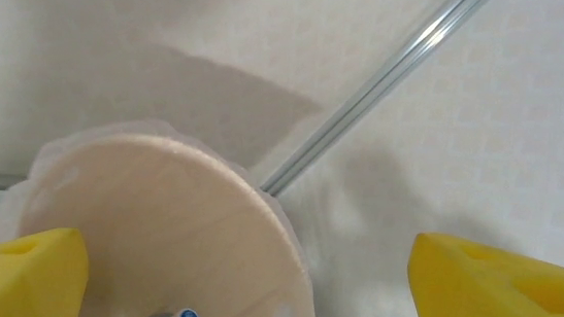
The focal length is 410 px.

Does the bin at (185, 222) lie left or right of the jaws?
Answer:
left
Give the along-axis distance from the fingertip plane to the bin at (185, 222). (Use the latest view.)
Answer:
288 millimetres
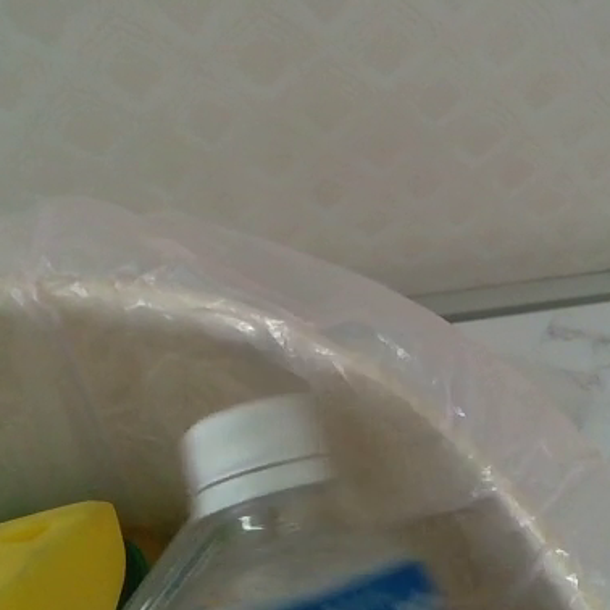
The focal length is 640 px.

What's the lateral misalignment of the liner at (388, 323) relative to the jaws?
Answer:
right by 3 millimetres
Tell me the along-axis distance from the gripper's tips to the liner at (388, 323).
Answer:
68 millimetres
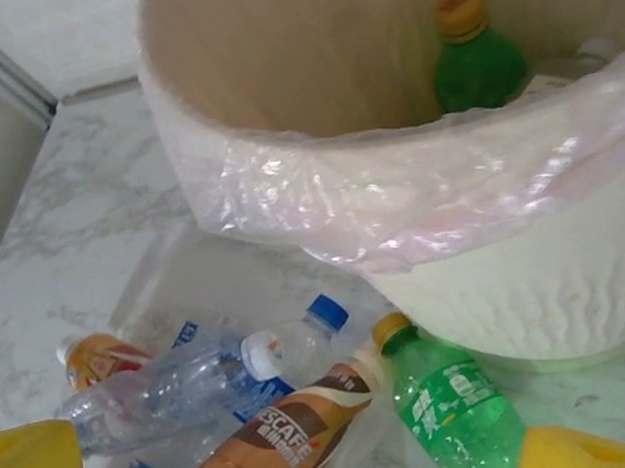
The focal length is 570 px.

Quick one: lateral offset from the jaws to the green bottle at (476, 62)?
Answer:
right by 114 millimetres
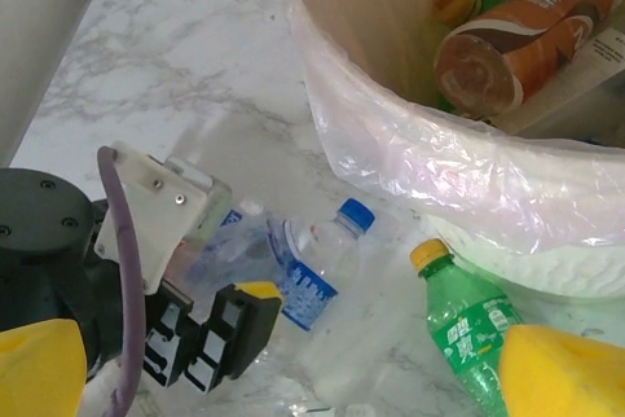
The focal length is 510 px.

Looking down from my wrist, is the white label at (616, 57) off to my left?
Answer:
no
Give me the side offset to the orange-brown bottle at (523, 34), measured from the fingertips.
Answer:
right by 129 millimetres
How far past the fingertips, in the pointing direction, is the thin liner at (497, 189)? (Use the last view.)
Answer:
66 millimetres
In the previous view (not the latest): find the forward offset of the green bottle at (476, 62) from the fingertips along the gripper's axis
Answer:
313 millimetres
